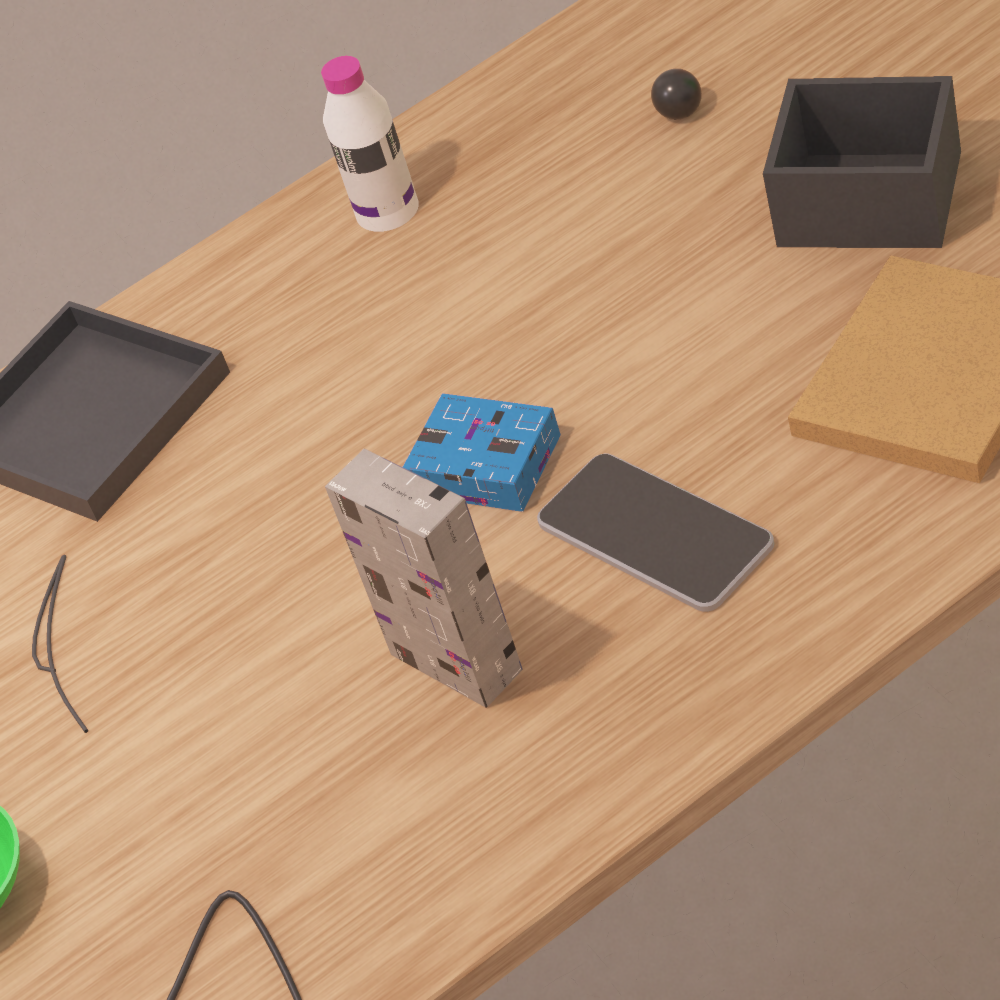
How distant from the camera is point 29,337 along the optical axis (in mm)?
3266

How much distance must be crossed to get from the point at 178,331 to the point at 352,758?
0.47 metres

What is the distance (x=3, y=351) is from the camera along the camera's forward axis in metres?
3.26

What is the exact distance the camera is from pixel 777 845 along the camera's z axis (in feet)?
8.20

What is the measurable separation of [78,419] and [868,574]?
629 mm

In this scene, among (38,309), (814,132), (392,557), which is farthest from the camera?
(38,309)

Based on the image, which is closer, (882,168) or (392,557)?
(392,557)

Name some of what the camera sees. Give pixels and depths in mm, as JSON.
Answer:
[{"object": "tray", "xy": [96, 406], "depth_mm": 1971}, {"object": "bin", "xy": [863, 139], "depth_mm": 1961}]

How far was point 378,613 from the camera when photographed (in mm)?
1703

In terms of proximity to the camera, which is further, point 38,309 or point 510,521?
point 38,309

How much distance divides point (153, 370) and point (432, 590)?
457 millimetres

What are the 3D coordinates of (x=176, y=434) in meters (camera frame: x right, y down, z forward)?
(-0.240, -0.049, 1.934)

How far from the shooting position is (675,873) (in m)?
2.50

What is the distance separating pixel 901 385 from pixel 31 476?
0.63m

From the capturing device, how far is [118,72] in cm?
361.5

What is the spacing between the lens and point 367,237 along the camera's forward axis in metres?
2.04

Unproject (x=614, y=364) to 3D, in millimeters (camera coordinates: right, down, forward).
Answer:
(83, -98, 1882)

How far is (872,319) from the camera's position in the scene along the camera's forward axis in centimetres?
182.5
